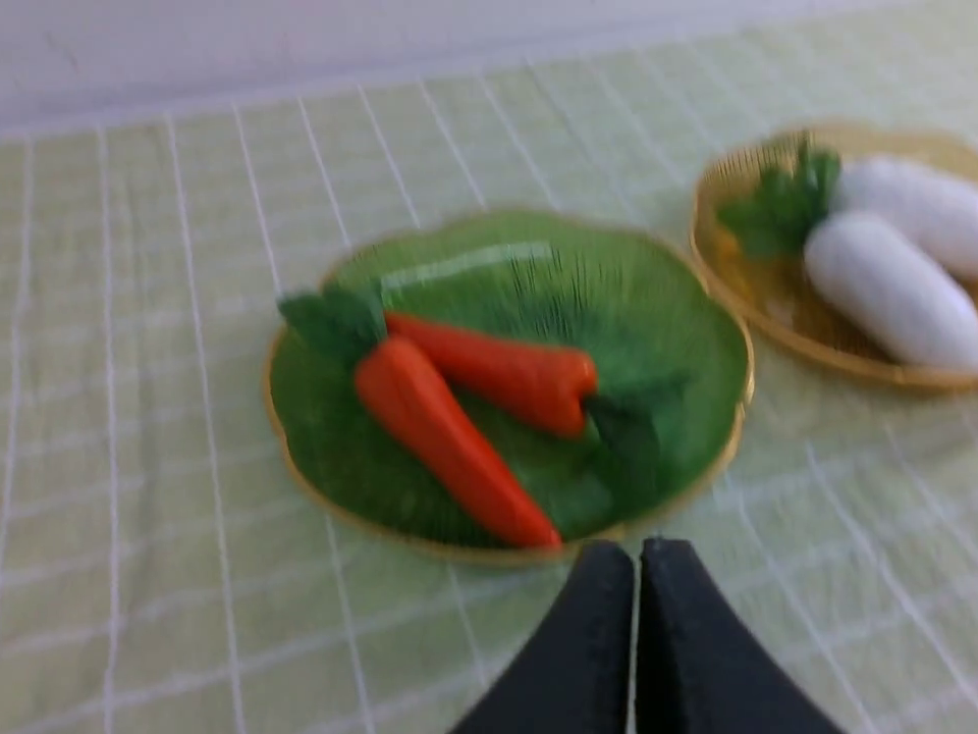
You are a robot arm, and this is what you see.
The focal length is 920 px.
Question: Turning the photo upside down by spinning it 180 degrees, on which side would the radish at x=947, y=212 appear, right or left?
Answer: left

Question: Suppose someone at the camera is told the carrot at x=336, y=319 is leftward of the radish. Were they told the truth?
Answer: yes

